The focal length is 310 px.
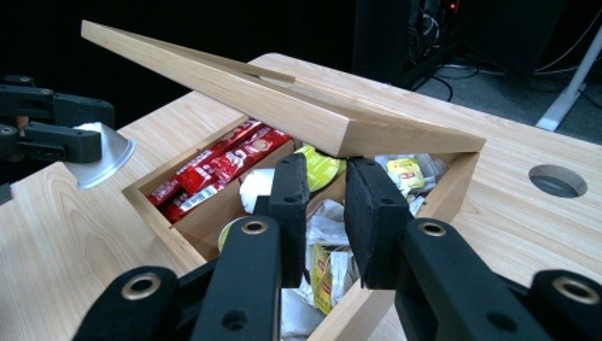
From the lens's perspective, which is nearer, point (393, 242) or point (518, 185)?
point (393, 242)

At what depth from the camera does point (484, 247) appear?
27.6 cm

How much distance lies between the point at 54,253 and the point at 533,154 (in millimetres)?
544

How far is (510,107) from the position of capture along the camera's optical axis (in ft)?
4.833

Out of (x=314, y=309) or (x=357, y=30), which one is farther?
(x=357, y=30)

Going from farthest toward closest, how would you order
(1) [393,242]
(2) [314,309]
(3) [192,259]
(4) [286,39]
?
(4) [286,39] > (3) [192,259] > (2) [314,309] > (1) [393,242]

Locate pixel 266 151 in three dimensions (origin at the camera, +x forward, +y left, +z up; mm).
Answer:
(291, 32, 18)

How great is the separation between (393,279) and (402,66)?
5.182ft

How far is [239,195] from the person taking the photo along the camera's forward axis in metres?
0.280

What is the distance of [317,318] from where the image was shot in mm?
186

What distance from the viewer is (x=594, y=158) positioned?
13.19 inches

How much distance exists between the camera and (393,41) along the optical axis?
1.412 meters

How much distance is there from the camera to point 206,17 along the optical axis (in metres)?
1.011

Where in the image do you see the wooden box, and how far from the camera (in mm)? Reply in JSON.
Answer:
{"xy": [433, 206], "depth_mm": 221}

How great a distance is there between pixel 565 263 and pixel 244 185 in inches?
10.90

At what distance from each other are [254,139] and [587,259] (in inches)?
12.14

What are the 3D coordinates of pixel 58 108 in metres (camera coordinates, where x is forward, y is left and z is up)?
(0.231, 0.182, 0.046)

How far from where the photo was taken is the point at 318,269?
20.2 cm
